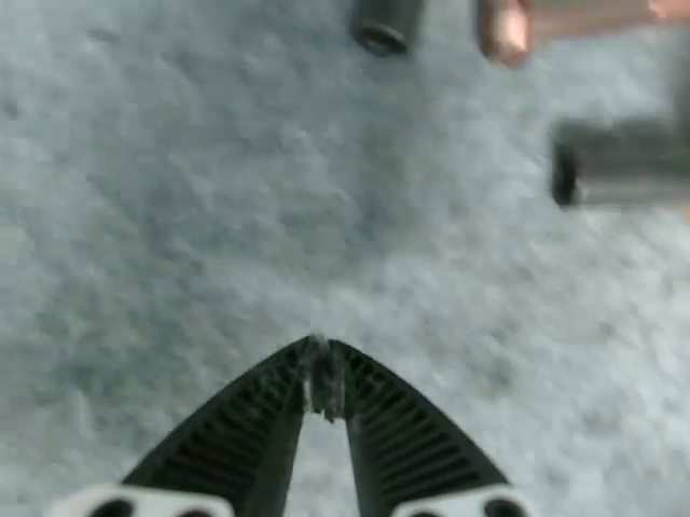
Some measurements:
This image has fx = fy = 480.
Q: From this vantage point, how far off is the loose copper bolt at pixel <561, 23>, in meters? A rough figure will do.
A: 0.13 meters from the camera.
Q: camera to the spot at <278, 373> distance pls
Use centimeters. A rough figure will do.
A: That's 11 centimeters.
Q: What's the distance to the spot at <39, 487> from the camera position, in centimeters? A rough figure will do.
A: Somewhere near 14 centimeters.
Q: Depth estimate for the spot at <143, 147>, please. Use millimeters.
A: The spot at <143, 147> sits about 137 millimeters away.
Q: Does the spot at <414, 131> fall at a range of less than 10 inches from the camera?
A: Yes.
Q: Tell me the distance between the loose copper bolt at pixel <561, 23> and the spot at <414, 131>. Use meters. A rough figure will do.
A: My estimate is 0.05 meters.
